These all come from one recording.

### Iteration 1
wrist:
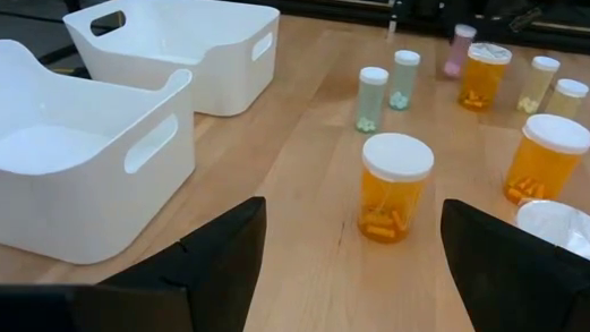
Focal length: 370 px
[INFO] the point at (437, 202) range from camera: 29.8 cm
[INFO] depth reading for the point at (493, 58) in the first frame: 37.8 cm

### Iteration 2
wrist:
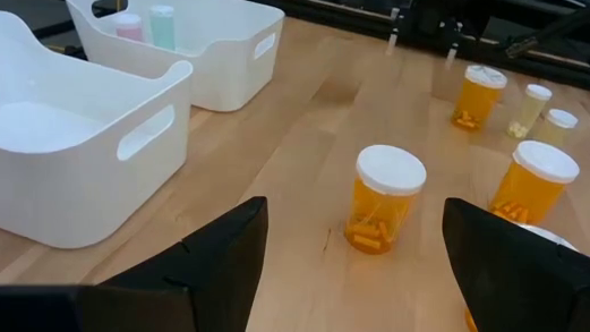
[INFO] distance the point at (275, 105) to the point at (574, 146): 37.6 cm
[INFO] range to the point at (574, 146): 43.3 cm
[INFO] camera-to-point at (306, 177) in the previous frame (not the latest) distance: 32.1 cm

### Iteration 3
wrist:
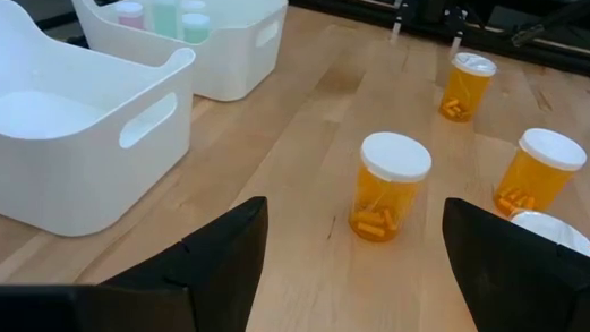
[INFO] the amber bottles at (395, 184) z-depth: 22.7 cm

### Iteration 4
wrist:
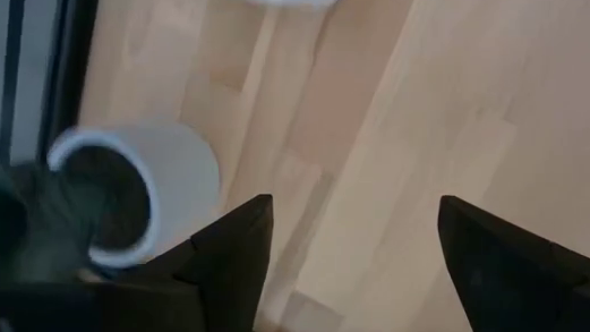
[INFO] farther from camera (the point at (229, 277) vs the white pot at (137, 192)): the white pot at (137, 192)
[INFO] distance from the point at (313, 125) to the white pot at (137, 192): 12.8 cm
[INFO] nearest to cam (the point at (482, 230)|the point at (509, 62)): the point at (482, 230)
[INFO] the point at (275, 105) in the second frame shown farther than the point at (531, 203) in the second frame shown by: 14.3 cm
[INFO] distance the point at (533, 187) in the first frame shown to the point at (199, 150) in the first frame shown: 29.1 cm
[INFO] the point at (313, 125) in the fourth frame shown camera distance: 27.2 cm
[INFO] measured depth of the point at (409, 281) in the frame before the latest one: 24.1 cm
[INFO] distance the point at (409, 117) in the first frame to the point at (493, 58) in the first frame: 10.9 cm
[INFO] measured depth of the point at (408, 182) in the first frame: 22.5 cm
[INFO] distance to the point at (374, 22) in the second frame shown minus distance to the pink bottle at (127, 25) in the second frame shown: 30.9 cm
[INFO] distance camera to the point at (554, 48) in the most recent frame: 20.8 cm
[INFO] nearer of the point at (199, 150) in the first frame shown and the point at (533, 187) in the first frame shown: the point at (533, 187) in the first frame shown
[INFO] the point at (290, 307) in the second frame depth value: 22.6 cm
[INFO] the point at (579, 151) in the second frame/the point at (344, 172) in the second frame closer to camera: the point at (344, 172) in the second frame
